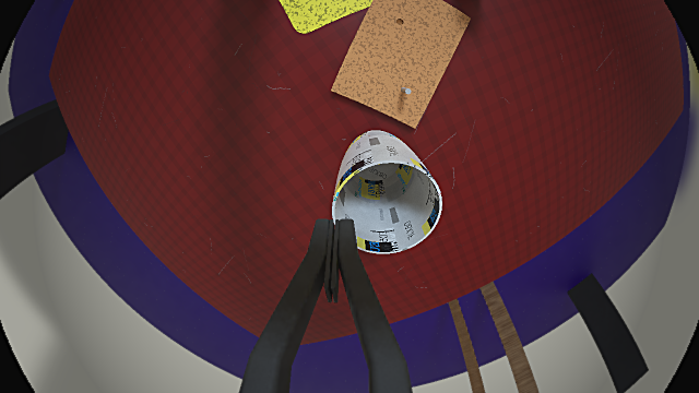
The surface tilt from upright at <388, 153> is 0 degrees.
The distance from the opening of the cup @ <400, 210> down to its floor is 0.11 metres.
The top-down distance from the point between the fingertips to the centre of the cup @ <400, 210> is 0.04 metres.
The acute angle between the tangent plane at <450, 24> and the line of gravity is 90 degrees.
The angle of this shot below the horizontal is 60 degrees.
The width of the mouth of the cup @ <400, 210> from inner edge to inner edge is 0.07 metres.
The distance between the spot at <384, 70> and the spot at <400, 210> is 0.14 metres.
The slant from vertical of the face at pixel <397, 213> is 2 degrees.
